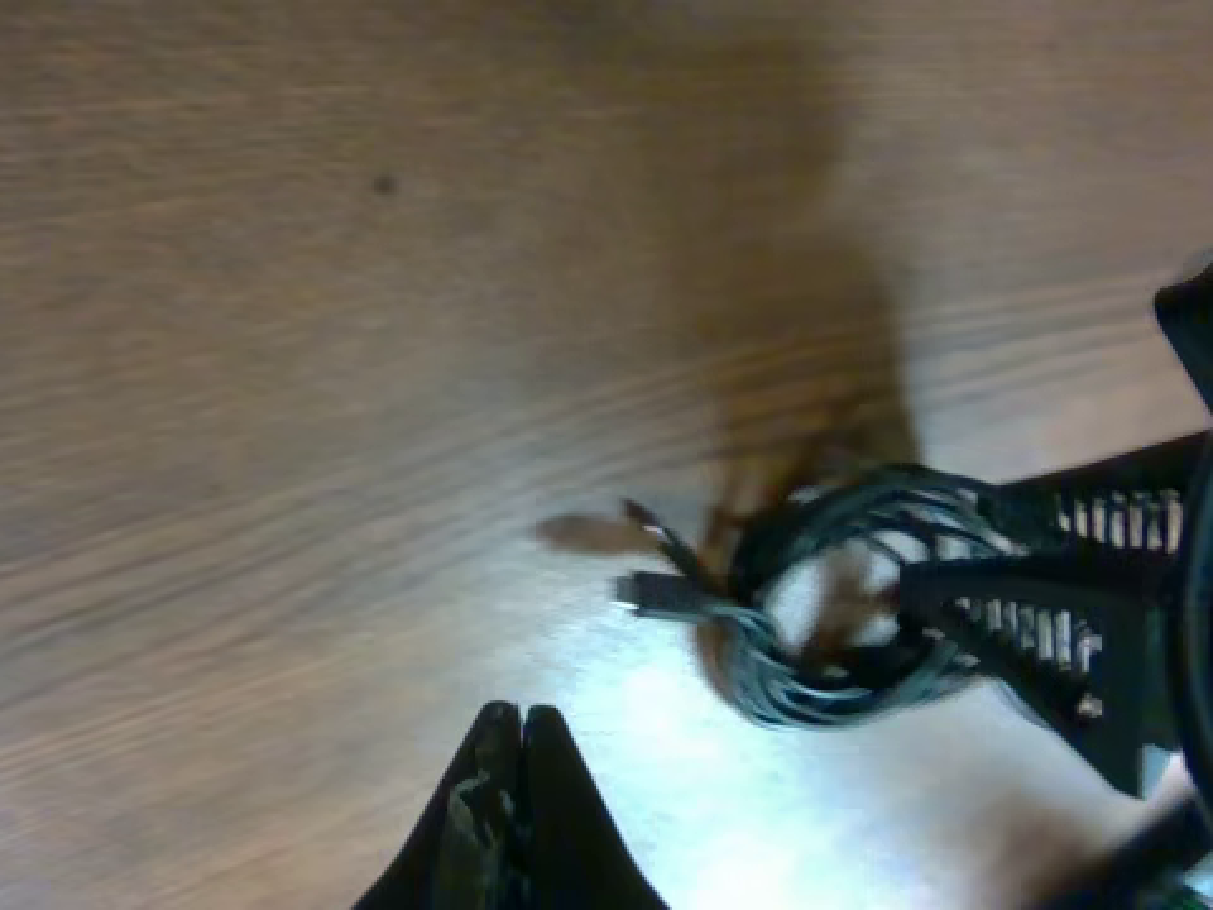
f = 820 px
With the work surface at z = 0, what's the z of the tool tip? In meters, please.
0.110

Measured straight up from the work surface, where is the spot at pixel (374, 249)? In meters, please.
0.000

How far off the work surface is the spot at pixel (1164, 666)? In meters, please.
0.103

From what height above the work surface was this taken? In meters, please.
0.182

